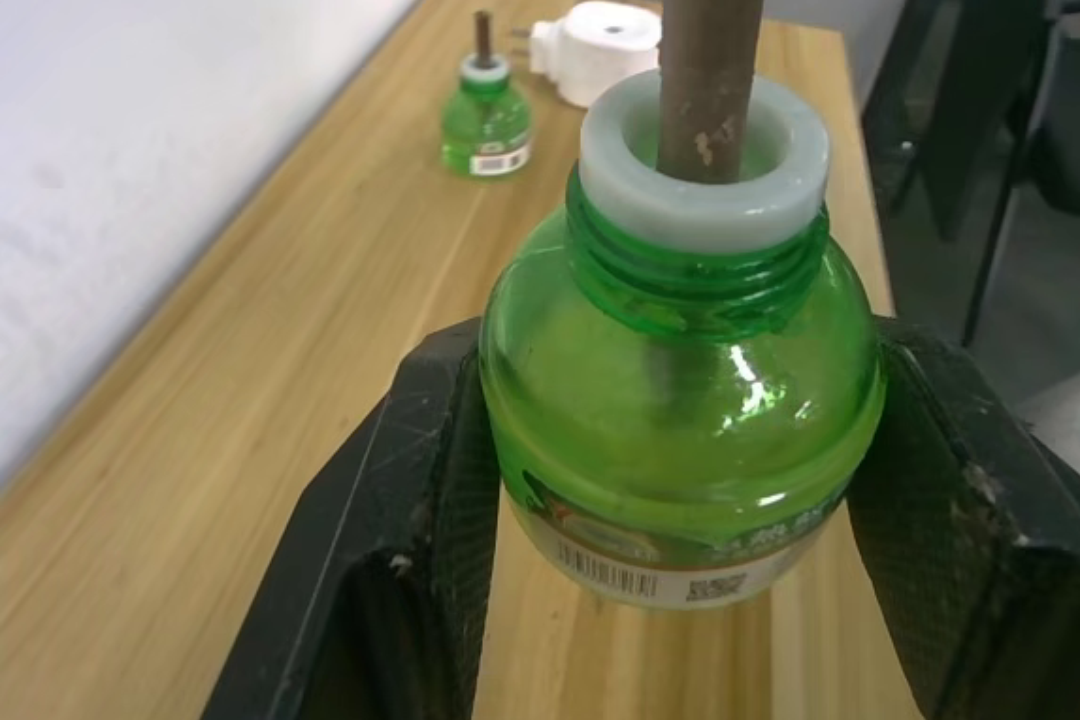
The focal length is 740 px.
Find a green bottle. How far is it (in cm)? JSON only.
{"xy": [685, 383], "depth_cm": 6.5}
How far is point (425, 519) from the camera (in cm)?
6.0
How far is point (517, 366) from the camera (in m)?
0.071
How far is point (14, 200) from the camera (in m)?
0.220
